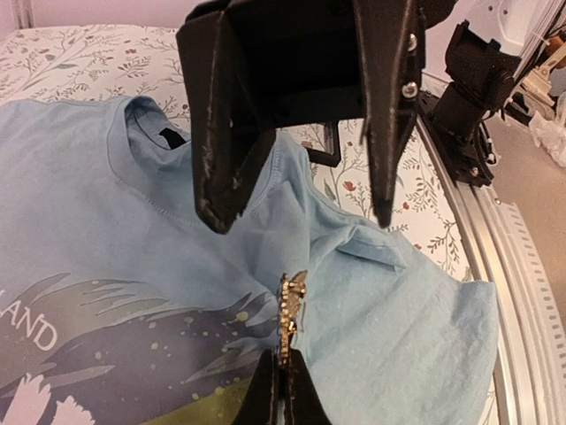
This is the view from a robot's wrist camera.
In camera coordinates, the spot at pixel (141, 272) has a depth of 166 mm.
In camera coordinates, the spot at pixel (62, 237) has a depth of 170 mm.
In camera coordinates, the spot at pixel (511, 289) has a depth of 225 mm.
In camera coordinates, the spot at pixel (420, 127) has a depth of 360 mm.
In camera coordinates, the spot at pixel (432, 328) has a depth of 184 mm.
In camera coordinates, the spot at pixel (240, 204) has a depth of 102 mm.
